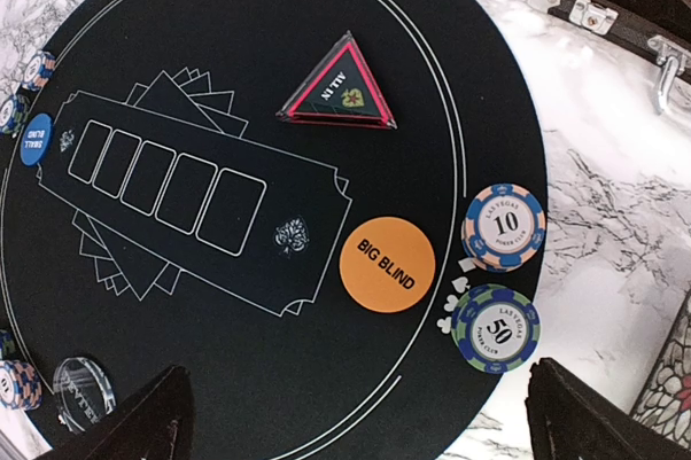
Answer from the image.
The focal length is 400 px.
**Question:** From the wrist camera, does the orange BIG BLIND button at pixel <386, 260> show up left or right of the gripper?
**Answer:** Looks like right.

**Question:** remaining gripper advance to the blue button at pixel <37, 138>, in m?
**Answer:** Roughly 0.20 m ahead of the tips.

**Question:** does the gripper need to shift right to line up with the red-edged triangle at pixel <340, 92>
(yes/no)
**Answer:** no

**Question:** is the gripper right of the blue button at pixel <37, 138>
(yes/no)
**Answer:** yes

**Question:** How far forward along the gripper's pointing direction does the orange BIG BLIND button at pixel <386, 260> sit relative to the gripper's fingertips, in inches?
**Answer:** The orange BIG BLIND button at pixel <386, 260>: 4 in.

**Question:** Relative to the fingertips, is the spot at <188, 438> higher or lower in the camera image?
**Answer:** The spot at <188, 438> is lower in the camera image.

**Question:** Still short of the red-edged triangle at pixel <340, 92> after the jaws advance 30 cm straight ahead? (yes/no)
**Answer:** no

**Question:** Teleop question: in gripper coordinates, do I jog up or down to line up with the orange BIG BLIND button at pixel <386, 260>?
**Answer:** In gripper coordinates, pointing straight at the orange BIG BLIND button at pixel <386, 260> requires the gripper to move down.

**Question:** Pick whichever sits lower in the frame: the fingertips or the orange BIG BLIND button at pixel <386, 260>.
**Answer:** In the frame, the fingertips appear lower than the orange BIG BLIND button at pixel <386, 260>.

